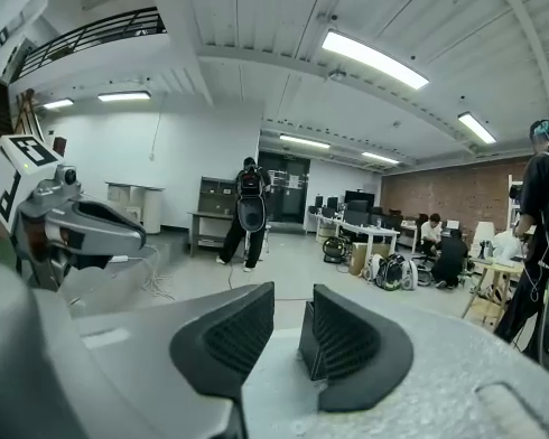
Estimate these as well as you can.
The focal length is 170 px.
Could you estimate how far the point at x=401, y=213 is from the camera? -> 4.139 meters
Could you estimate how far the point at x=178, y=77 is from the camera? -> 2.049 meters
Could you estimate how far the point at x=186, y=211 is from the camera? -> 2.867 meters
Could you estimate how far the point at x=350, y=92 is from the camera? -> 1.964 meters
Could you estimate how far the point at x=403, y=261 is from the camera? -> 2.082 meters
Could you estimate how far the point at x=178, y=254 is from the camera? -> 2.469 meters
